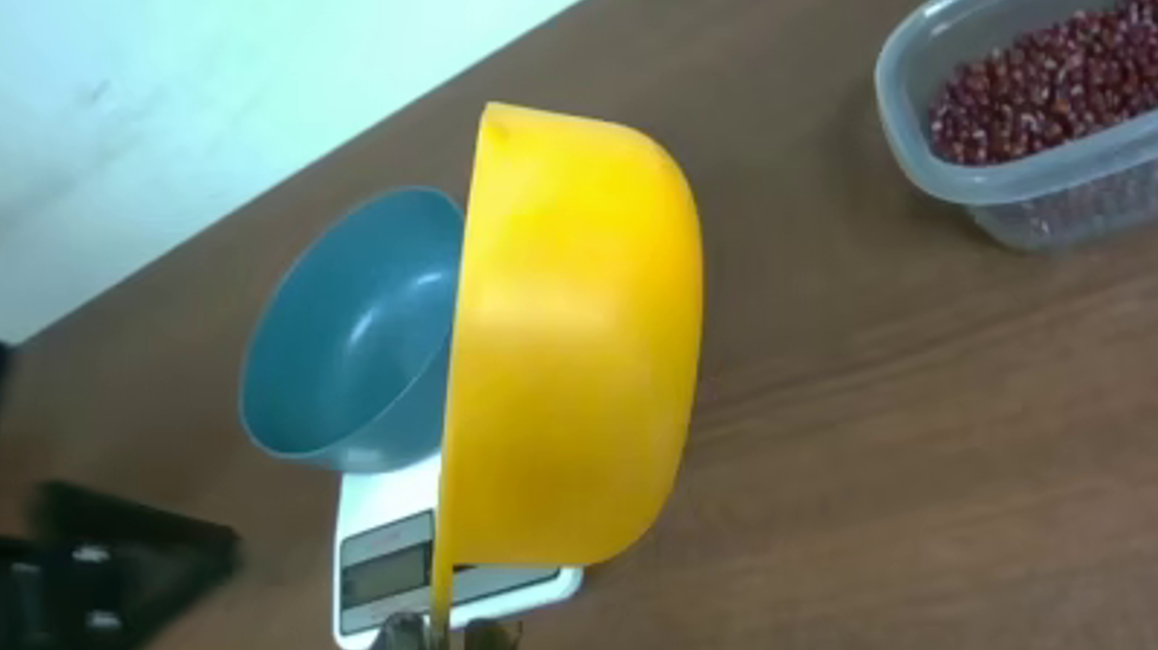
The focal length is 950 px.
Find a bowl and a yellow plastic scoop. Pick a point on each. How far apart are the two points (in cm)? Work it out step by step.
Bowl: pixel (352, 338), depth ~ 59.0 cm
Yellow plastic scoop: pixel (576, 329), depth ~ 9.5 cm
Difference in the image plane ~ 7.8 cm
Depth difference = 59.0 - 9.5 = 49.5 cm
Total distance = sqrt(difference in the image plane**2 + depth difference**2) = sqrt(7.8**2 + 49.5**2) = 50.1 cm
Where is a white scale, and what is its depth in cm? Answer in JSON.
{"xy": [390, 503], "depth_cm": 53.0}
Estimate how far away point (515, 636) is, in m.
0.46
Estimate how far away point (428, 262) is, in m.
0.57
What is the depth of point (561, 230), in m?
0.10
